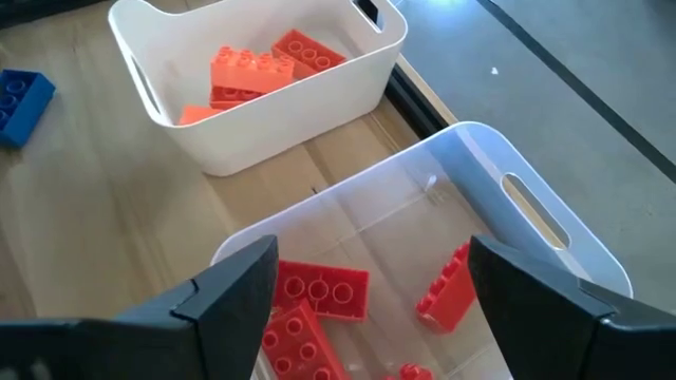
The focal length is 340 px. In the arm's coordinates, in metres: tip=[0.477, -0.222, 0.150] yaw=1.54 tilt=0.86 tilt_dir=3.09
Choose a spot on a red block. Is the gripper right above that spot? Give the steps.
Red block: pixel (334, 286)
Where the gripper would land: (354, 314)
Gap right in the picture ≈ -0.014 m
Gap up in the picture ≈ 0.018 m
Picture right, in the arm's axes = (cos(yaw), sin(yaw)) = (cos(1.54), sin(1.54)) = (0.031, 1.000)
Picture up, in the arm's axes = (-sin(yaw), cos(yaw)) = (-1.000, 0.031)
Move = gap right · picture right + gap up · picture up = -0.014 · (0.031, 1.000) + 0.018 · (-1.000, 0.031) = (-0.018, -0.013) m
Target = tip + move = (0.477, -0.222) + (-0.018, -0.013) = (0.459, -0.235) m
Distance to move = √((-0.018)² + (-0.013)²) = 0.022 m
Lined up (within 0.02 m)? 0.022 ≥ 0.02, so no
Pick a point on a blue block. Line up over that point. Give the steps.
Blue block: pixel (26, 89)
Where the gripper would land: (354, 314)
Gap right in the picture ≈ -0.280 m
Gap up in the picture ≈ 0.177 m
Picture right, in the arm's axes = (cos(yaw), sin(yaw)) = (cos(1.54), sin(1.54)) = (0.031, 1.000)
Picture up, in the arm's axes = (-sin(yaw), cos(yaw)) = (-1.000, 0.031)
Move = gap right · picture right + gap up · picture up = -0.280 · (0.031, 1.000) + 0.177 · (-1.000, 0.031) = (-0.186, -0.275) m
Target = tip + move = (0.477, -0.222) + (-0.186, -0.275) = (0.291, -0.497) m
Distance to move = √((-0.186)² + (-0.275)²) = 0.332 m
Lined up before moving (within 0.02 m)? 0.332 ≥ 0.02, so no
